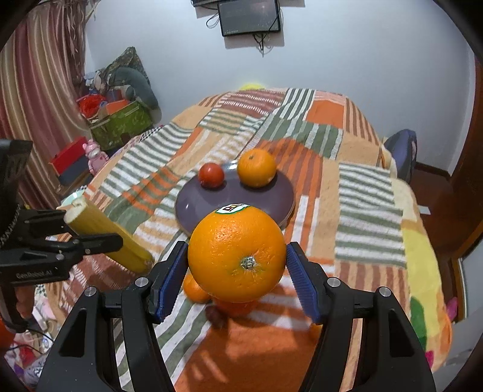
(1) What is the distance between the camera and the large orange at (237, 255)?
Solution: 9.3 cm, roughly.
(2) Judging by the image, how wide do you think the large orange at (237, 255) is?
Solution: I'd estimate 5.7 cm.
